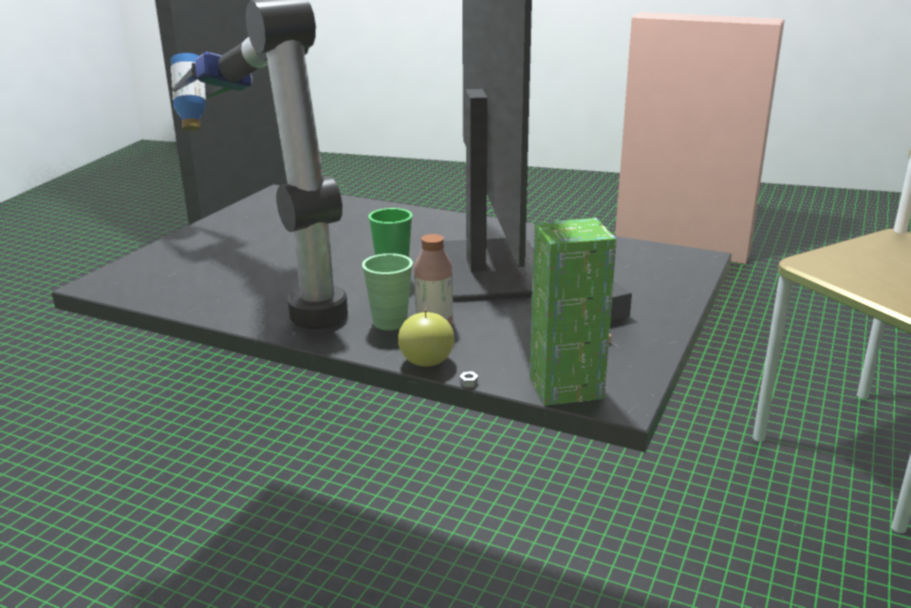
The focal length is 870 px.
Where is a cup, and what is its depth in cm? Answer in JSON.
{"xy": [388, 289], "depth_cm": 116.7}
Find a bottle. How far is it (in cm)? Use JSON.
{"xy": [434, 278], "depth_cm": 116.3}
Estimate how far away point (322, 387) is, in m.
2.345
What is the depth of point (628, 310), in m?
1.225
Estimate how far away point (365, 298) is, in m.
1.294
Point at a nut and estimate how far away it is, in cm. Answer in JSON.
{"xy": [469, 379], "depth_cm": 106.0}
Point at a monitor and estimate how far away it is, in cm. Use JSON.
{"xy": [494, 150], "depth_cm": 120.7}
